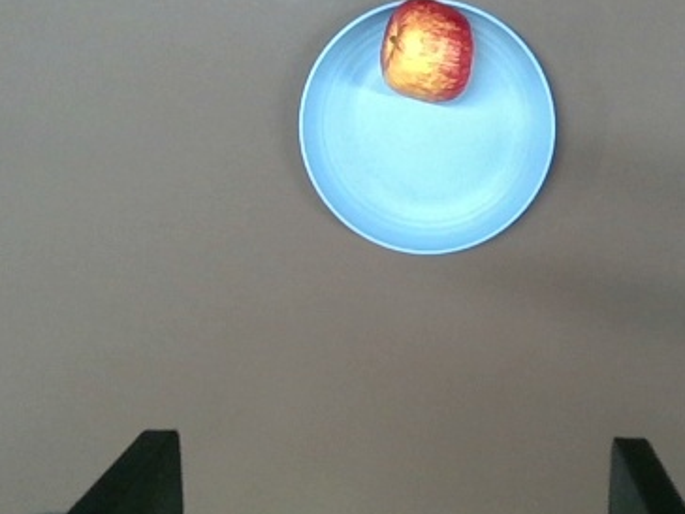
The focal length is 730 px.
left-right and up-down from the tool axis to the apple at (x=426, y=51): left: 0.2cm, up: 13.9cm
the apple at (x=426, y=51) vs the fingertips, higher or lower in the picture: higher
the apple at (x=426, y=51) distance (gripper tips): 39.4cm
